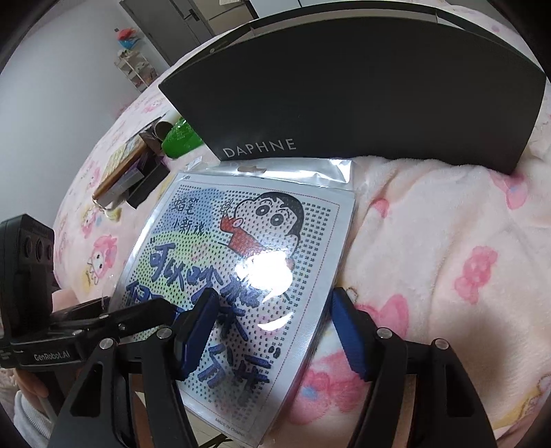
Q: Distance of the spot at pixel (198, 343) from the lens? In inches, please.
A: 3.0in
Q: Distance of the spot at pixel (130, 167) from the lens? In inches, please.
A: 9.0in
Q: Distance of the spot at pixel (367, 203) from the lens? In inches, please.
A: 4.9in
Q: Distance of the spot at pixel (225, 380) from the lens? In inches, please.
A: 3.9in
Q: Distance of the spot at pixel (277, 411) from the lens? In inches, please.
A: 3.3in
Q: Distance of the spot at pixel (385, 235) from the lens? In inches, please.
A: 4.3in
